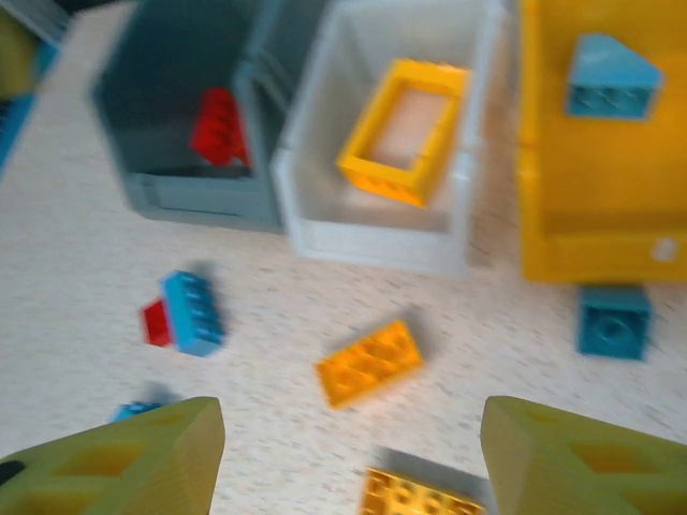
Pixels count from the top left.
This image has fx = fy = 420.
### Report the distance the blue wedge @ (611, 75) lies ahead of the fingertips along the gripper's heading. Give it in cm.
20.4 centimetres.

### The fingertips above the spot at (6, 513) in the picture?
Yes.

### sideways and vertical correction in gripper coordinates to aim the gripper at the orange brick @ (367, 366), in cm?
Right by 1.2 centimetres, then down by 9.9 centimetres.

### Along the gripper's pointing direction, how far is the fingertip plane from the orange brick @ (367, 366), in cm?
13.4 centimetres.

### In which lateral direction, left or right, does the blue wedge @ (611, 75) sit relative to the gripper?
Right.

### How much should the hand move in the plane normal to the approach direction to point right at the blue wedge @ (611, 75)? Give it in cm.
Right by 15.6 centimetres, then up by 6.2 centimetres.

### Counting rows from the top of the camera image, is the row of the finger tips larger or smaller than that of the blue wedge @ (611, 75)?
Larger.

